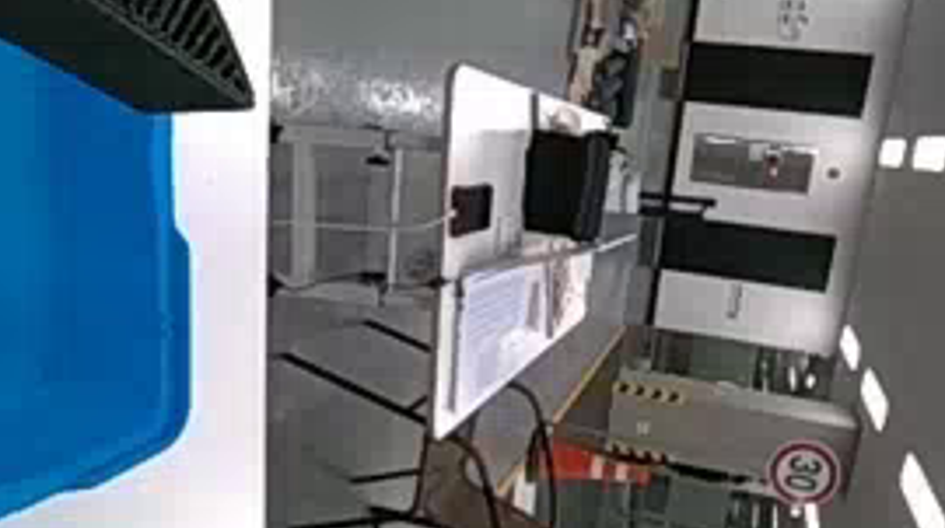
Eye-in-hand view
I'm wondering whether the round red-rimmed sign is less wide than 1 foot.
no
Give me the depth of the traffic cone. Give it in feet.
16.1
